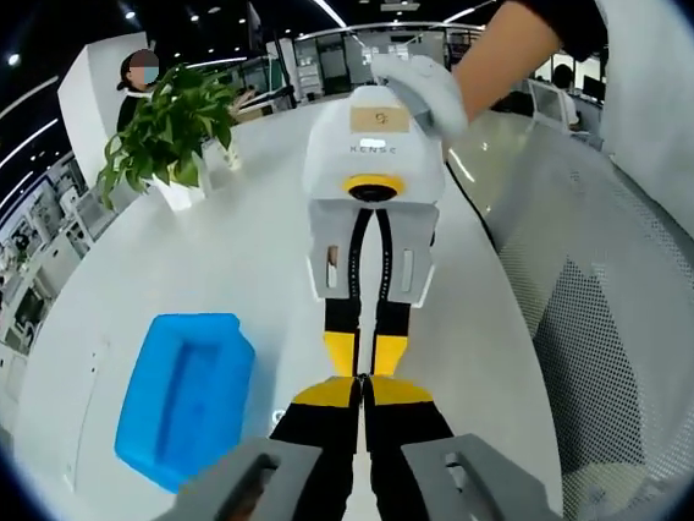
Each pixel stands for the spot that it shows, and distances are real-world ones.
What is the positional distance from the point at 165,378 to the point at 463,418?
29.5 cm

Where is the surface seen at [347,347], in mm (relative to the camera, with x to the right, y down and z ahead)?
(0, 57, 161)

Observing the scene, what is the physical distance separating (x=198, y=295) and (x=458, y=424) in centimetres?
34.1

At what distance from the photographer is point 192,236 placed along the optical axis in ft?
1.441

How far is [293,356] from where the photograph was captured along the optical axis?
0.754ft

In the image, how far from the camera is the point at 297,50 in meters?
4.141

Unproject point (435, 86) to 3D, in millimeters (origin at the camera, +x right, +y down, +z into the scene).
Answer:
(39, -79, 93)

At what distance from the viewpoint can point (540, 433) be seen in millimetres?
126

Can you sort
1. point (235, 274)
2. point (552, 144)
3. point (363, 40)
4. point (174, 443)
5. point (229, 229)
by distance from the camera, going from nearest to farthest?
point (174, 443) < point (552, 144) < point (235, 274) < point (229, 229) < point (363, 40)

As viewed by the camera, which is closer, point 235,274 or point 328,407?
point 328,407

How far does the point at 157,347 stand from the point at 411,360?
26.2 cm

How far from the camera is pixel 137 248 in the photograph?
47.1 cm

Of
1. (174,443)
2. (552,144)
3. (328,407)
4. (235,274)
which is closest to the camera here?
(328,407)

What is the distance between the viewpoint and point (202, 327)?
0.730 ft

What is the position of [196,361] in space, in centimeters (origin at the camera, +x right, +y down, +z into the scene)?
(-16.9, 11.1, 23.5)

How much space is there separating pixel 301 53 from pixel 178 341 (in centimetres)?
607.8

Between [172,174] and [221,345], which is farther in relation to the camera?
[172,174]

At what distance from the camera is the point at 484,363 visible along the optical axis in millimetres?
187

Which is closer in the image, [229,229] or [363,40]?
[229,229]

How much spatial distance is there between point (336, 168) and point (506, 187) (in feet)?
0.958

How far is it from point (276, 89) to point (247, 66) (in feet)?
14.040

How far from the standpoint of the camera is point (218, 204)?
1.700 feet

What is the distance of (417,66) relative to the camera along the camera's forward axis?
0.093 meters
